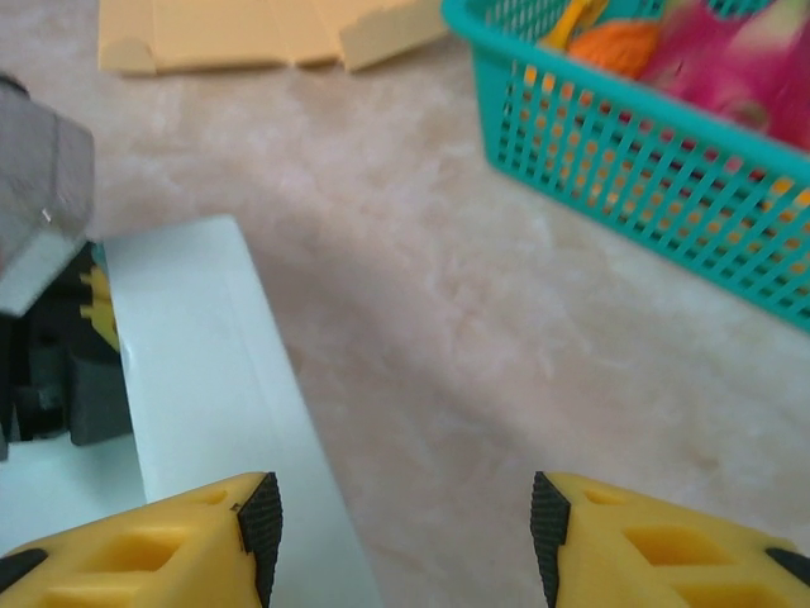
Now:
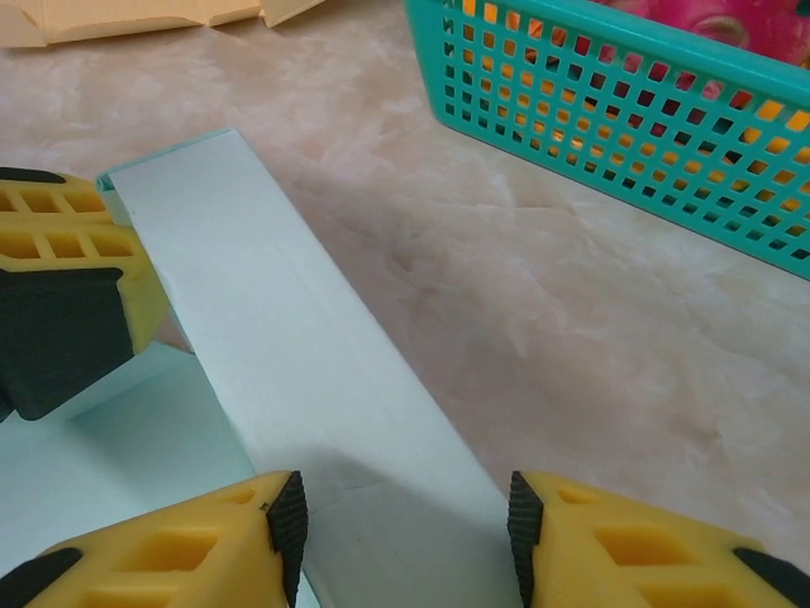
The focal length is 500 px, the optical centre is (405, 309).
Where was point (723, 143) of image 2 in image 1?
[741, 209]
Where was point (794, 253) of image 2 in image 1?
[800, 312]
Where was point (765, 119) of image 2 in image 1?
[778, 193]
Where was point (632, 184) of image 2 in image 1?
[659, 237]
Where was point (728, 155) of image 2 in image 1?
[745, 220]
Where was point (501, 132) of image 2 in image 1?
[546, 181]
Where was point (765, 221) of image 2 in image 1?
[775, 280]
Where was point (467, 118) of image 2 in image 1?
[516, 166]
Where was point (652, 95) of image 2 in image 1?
[681, 164]
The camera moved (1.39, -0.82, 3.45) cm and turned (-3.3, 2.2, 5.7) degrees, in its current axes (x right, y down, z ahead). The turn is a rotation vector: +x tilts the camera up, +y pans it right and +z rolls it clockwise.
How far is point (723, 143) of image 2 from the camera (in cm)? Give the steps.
Same point in image 1: (741, 209)
Lens distortion: small
Without the rotation = (741, 209) rotated by (3.3, -2.2, -5.7) degrees = (706, 150)
Parallax in x = 706 - 723 = -17 px
Pixels from centre = 706 - 405 = 301 px
Depth = (focal length * move right - pixels from centre * move ahead) / parallax = (500 * 1.39 - 301 * 3.45) / (-17) = (695 - 1038.45) / (-17) = -343.45 / (-17) = 20.2 cm
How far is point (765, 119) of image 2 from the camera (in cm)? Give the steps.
Same point in image 1: (778, 193)
Lens distortion: small
Without the rotation = (778, 193) rotated by (3.3, -2.2, -5.7) degrees = (740, 130)
Parallax in x = 740 - 765 = -25 px
Pixels from centre = 740 - 405 = 335 px
Depth = (focal length * move right - pixels from centre * move ahead) / parallax = (500 * 1.39 - 335 * 3.45) / (-25) = (695 - 1155.75) / (-25) = -460.75 / (-25) = 18.4 cm
